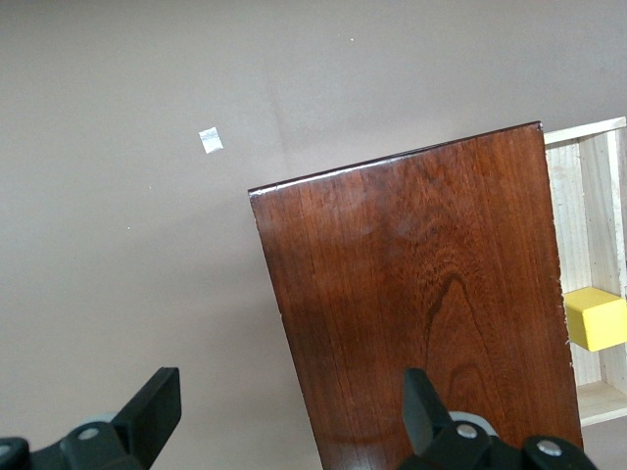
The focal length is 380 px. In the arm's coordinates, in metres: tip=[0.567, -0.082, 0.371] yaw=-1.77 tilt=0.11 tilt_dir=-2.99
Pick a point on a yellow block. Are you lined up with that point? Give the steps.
Yellow block: at (595, 312)
Going straight down, the gripper lands at: (297, 274)
Offset right in the image ≈ 0.311 m
Offset up in the image ≈ -0.065 m
Image right, in the arm's axes = (cos(yaw), sin(yaw)) = (cos(-1.77), sin(-1.77)) = (-0.198, -0.980)
Image up, in the arm's axes = (-sin(yaw), cos(yaw)) = (0.980, -0.198)
Move = offset right · image right + offset up · image up = 0.311 · (-0.198, -0.980) + (-0.065) · (0.980, -0.198) = (-0.125, -0.292) m
Goal = tip + move = (0.567, -0.082) + (-0.125, -0.292) = (0.442, -0.374) m
Length of the move = √((-0.125)² + (-0.292)²) = 0.318 m
Lined up (within 0.02 m)? 0.318 ≥ 0.02, so no
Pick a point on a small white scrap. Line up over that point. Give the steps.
Small white scrap: at (210, 137)
Going straight down, the gripper lands at: (297, 274)
Offset right in the image ≈ -0.116 m
Offset up in the image ≈ 0.135 m
Image right, in the arm's axes = (cos(yaw), sin(yaw)) = (cos(-1.77), sin(-1.77)) = (-0.198, -0.980)
Image up, in the arm's axes = (-sin(yaw), cos(yaw)) = (0.980, -0.198)
Move = offset right · image right + offset up · image up = -0.116 · (-0.198, -0.980) + 0.135 · (0.980, -0.198) = (0.155, 0.087) m
Goal = tip + move = (0.567, -0.082) + (0.155, 0.087) = (0.722, 0.005) m
Length of the move = √(0.155² + 0.087²) = 0.178 m
Lined up to begin with (within 0.02 m)? 0.178 ≥ 0.02, so no
